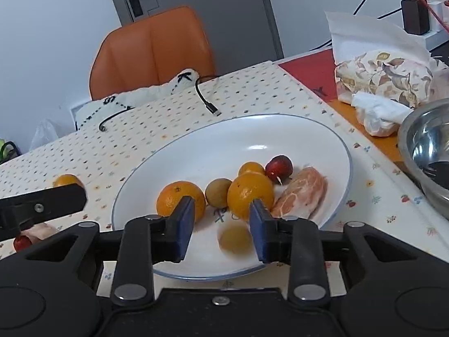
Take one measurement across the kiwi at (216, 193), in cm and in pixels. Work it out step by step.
Real size ≈ 2.6 cm
Opposite edges: (214, 207), (219, 178)
Apparent size = √((219 − 214)² + (207 − 178)²) = 29 px
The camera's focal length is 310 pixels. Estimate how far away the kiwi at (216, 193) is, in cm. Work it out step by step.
Distance = focal length × real size / apparent size = 310 × 2.6 / 29 = 27.8 cm
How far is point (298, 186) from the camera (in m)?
0.23
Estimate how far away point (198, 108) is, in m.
0.51
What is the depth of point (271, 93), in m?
0.48
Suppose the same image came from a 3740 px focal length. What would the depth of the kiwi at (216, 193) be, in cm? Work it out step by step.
Distance = focal length × real size / apparent size = 3740 × 2.6 / 29 = 335.3 cm
